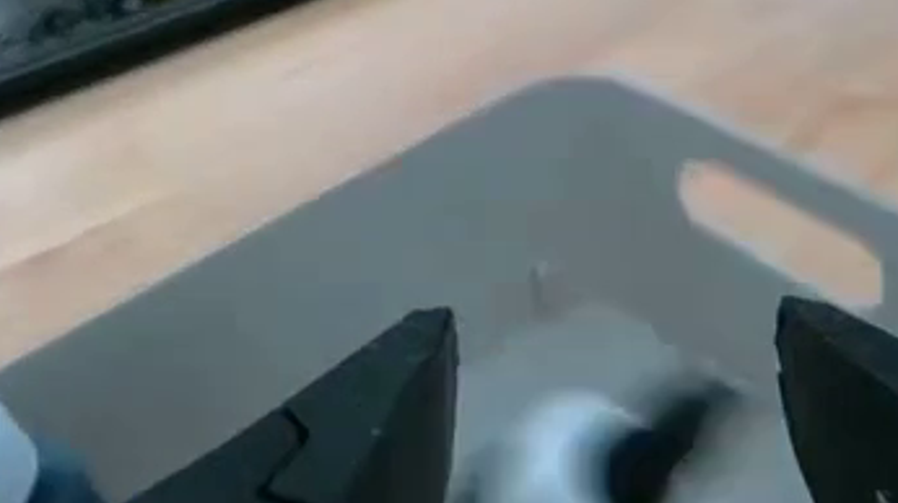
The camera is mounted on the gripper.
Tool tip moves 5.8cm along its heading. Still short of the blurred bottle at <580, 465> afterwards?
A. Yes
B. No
B
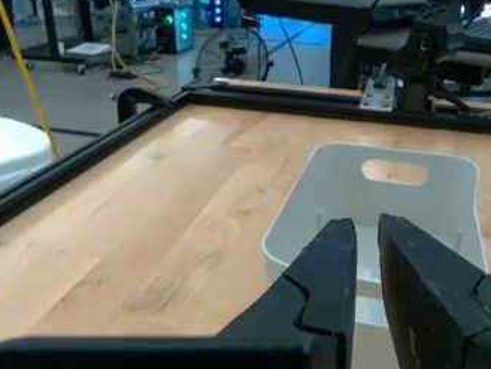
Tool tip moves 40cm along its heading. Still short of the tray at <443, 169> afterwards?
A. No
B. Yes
A
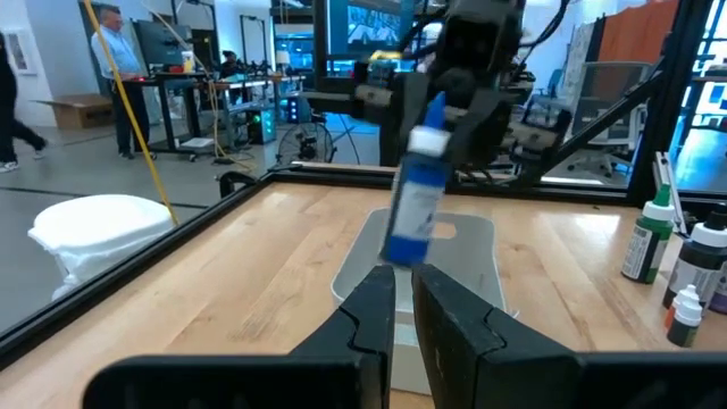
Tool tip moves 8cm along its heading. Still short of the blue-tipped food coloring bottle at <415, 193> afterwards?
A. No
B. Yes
B
